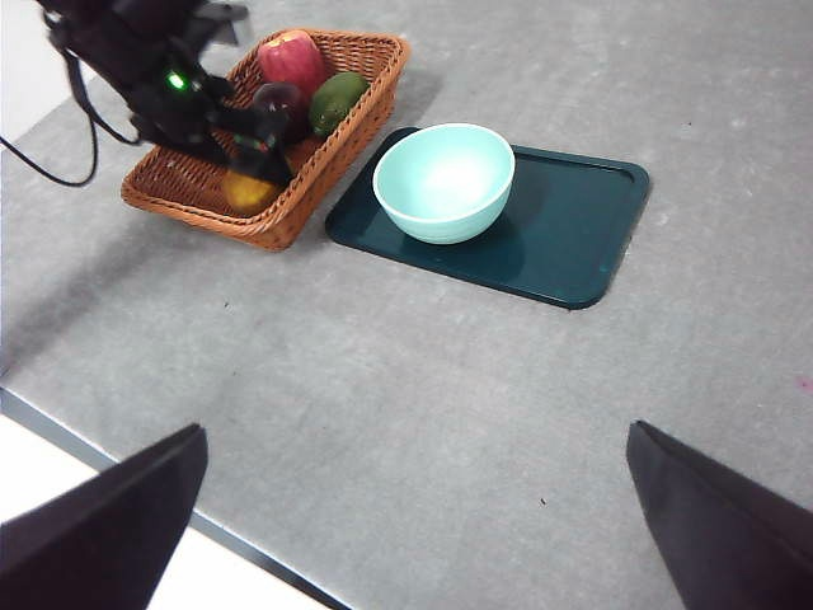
### Which way should the end effector shift to line up with the dark tray @ (572,229), left or right?
Right.

### In this wrist-cam shot, is the basket @ (273,214) right of the fingers?
Nope.

